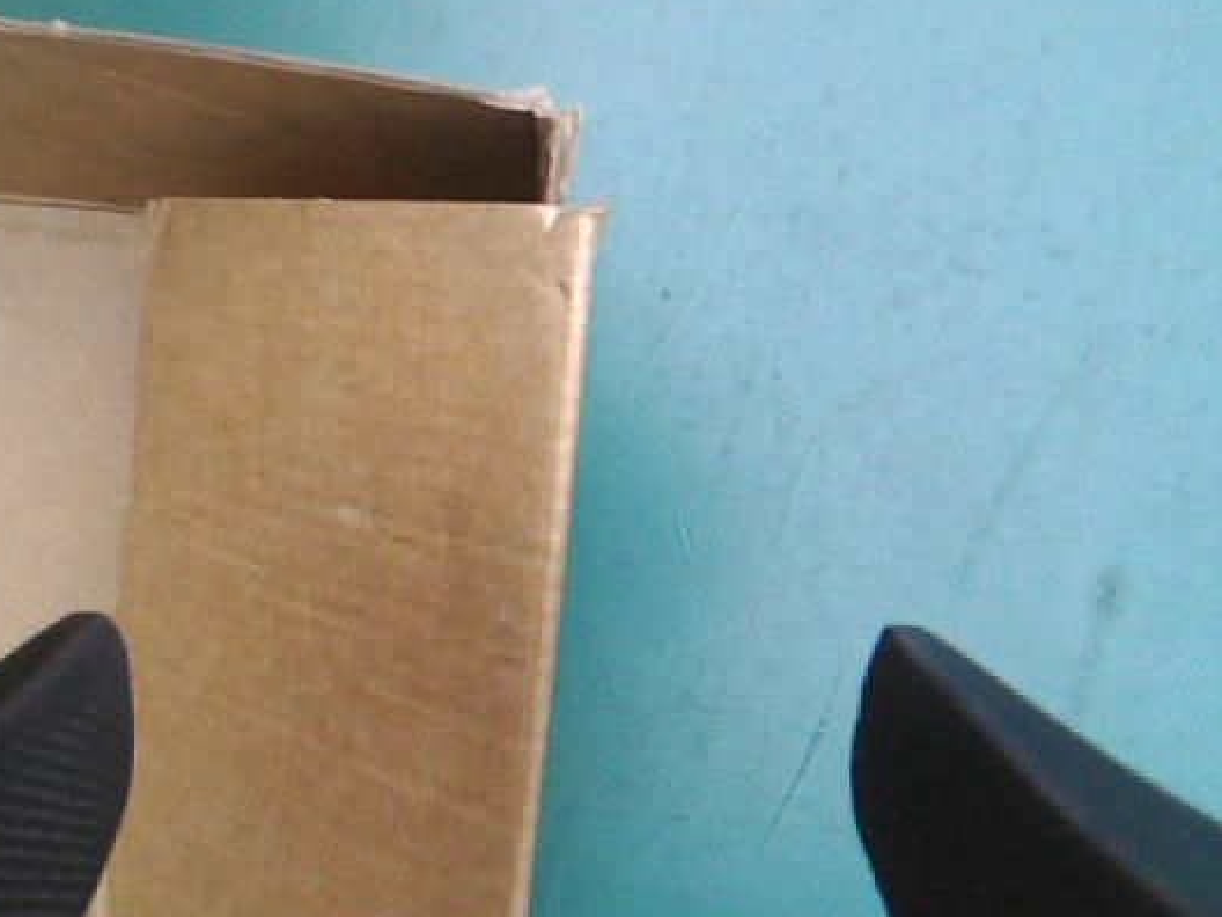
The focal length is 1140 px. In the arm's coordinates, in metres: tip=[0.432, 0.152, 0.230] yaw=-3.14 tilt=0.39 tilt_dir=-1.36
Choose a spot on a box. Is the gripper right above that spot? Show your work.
Box: at (107, 316)
Going straight down, the gripper lands at: (536, 548)
Error right in the image ≈ -0.102 m
Error up in the image ≈ 0.052 m
Image right, in the arm's axes = (cos(yaw), sin(yaw)) = (cos(-3.14), sin(-3.14)) = (-1.000, -0.002)
Image up, in the arm's axes = (-sin(yaw), cos(yaw)) = (0.002, -1.000)
Move = error right × image right + error up × image up = -0.102 × (-1.000, -0.002) + 0.052 × (0.002, -1.000) = (0.102, -0.052) m
Target = tip + move = (0.432, 0.152) + (0.102, -0.052) = (0.534, 0.100) m
Distance to move = √(0.102² + (-0.052)²) = 0.114 m
Lined up (within 0.02 m)? 0.114 ≥ 0.02, so no
